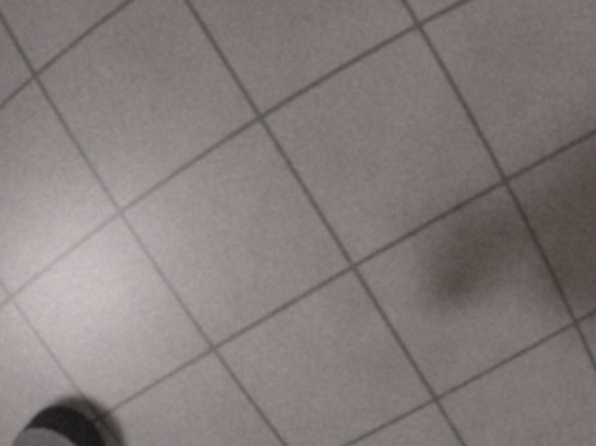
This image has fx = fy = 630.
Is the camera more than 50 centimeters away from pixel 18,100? no
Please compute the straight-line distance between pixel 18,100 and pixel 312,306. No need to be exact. 13 centimeters
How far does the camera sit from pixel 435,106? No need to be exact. 19 centimeters
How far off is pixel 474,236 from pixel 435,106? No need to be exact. 4 centimeters
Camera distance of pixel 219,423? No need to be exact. 22 centimeters
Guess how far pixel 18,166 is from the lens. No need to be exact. 21 centimeters
